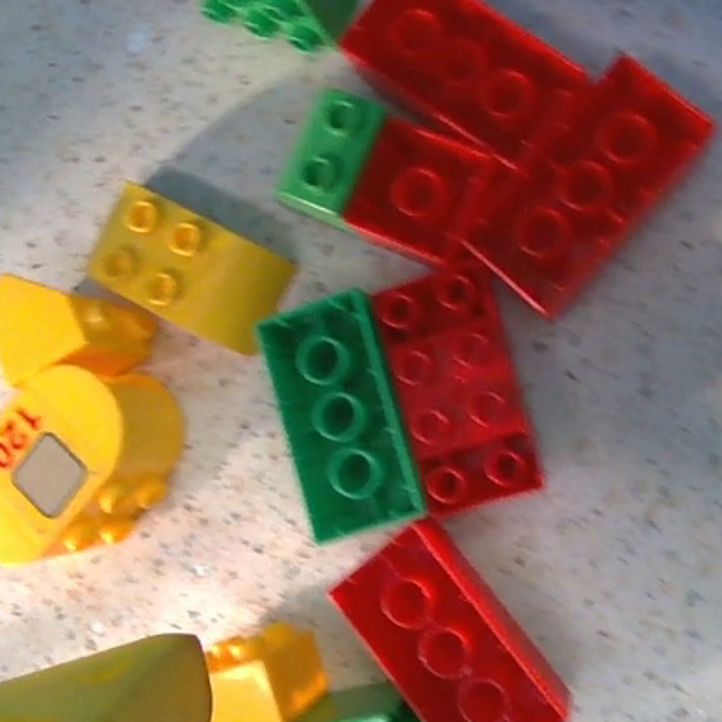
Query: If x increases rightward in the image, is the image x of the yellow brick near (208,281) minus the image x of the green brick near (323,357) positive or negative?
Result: Negative.
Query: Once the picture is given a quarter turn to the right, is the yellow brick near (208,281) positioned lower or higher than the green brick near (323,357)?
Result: Higher.
